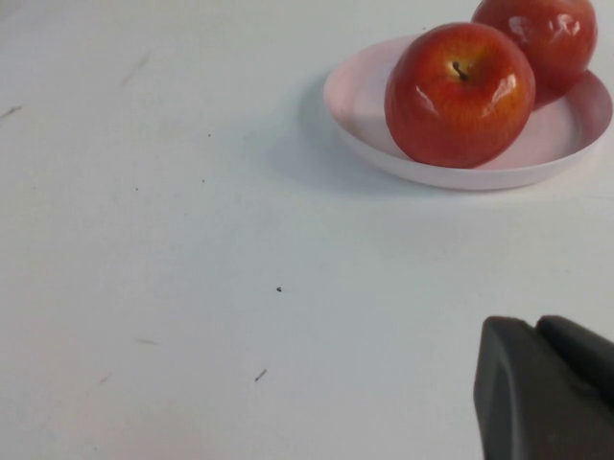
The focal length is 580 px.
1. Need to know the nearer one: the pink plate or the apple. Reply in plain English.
The apple is nearer the lens.
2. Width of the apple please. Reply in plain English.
About 0.080 metres, judging by the image.
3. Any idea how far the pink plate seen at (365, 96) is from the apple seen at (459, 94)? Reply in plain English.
It comes to 0.128 metres.
